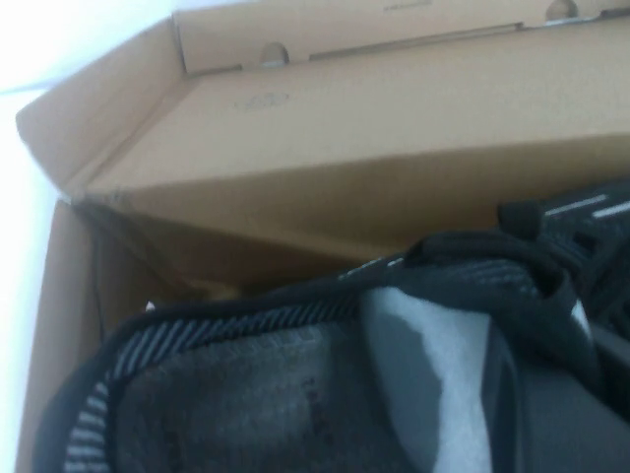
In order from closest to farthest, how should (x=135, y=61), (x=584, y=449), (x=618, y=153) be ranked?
(x=584, y=449) < (x=618, y=153) < (x=135, y=61)

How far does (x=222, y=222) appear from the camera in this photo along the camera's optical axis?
0.866 ft

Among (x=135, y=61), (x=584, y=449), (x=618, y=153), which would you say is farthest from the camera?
(x=135, y=61)

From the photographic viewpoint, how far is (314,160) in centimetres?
24.3

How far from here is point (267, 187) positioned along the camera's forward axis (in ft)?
0.813

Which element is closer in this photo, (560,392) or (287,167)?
(560,392)

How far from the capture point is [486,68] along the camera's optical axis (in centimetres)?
32.3

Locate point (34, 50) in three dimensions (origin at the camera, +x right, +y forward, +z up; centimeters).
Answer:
(-21.3, 46.8, 15.1)

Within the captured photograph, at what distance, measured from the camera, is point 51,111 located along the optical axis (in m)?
0.269

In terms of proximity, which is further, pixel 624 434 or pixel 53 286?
pixel 53 286

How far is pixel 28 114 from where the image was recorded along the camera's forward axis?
252 mm

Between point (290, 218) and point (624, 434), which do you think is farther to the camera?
point (290, 218)

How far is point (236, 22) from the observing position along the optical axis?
421mm

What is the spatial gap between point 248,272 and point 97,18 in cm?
28.0

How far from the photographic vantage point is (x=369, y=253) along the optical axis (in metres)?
0.281

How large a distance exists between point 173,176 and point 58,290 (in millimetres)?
65

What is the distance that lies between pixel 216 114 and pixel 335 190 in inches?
4.44

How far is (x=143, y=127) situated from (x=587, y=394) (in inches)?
11.57

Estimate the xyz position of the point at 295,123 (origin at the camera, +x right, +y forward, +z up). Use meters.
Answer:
(-0.005, 0.290, 0.058)

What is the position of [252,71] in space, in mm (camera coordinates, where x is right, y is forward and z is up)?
(-38, 414, 120)

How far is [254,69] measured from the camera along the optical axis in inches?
16.53

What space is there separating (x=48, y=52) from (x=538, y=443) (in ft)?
1.600

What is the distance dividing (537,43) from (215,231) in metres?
0.228
